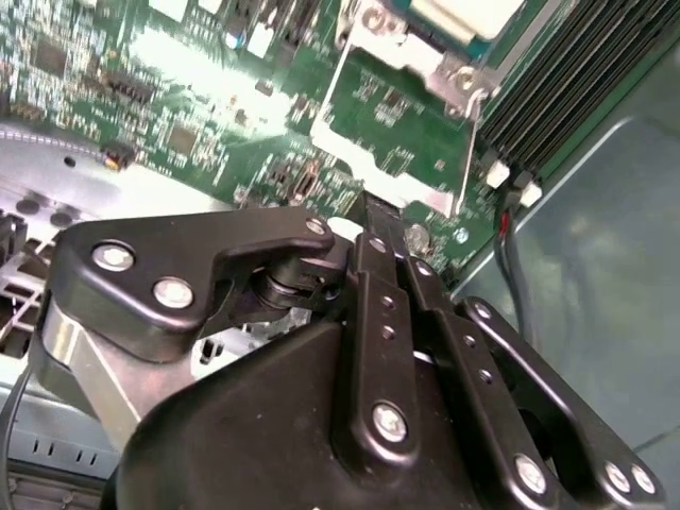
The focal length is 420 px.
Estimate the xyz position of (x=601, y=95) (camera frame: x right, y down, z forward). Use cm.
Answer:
(11.5, -6.9, 18.2)

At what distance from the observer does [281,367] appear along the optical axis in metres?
0.073

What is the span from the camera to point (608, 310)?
6.09 inches

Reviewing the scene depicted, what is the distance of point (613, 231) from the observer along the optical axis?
0.166m

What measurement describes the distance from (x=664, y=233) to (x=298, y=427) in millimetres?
151

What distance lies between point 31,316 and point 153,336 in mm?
159

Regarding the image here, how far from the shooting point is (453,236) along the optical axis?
228 mm

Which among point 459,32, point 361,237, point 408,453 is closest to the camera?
point 408,453

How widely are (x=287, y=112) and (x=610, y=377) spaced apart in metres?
0.164

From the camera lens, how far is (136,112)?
7.32 inches

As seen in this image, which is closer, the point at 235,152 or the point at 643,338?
the point at 643,338

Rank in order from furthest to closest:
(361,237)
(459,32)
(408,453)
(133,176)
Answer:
(133,176)
(459,32)
(361,237)
(408,453)

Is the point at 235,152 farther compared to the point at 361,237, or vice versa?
the point at 235,152

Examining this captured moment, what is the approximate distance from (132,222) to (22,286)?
155 mm

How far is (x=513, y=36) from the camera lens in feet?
0.552

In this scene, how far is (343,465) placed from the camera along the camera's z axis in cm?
6.2

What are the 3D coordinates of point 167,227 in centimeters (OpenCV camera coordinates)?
(-3.5, -0.5, 8.6)

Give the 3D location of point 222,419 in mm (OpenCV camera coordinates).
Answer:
(-16, 23, 59)

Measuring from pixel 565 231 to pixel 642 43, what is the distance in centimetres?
8.1

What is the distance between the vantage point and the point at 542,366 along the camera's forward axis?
0.356 feet

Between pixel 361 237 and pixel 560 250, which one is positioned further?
pixel 560 250

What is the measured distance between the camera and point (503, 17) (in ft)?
0.520

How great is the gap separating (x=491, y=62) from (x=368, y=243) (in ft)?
0.350
